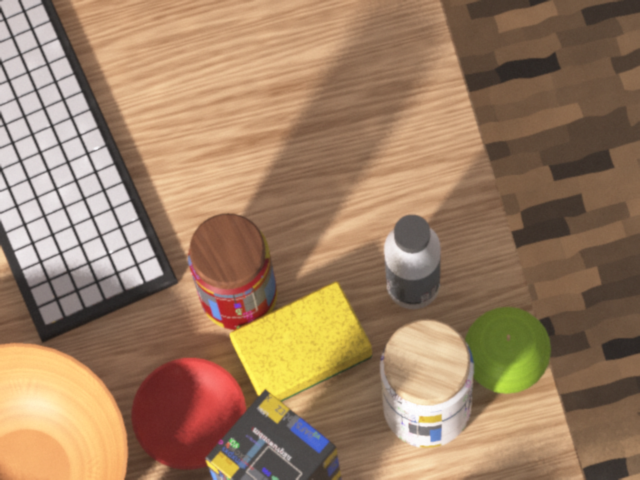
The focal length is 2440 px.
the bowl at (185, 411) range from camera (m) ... 2.11
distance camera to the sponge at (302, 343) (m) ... 2.09
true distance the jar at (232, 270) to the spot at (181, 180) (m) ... 0.19
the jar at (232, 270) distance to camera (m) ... 2.01
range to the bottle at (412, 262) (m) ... 2.02
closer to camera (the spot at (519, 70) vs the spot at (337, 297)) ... spot at (337, 297)
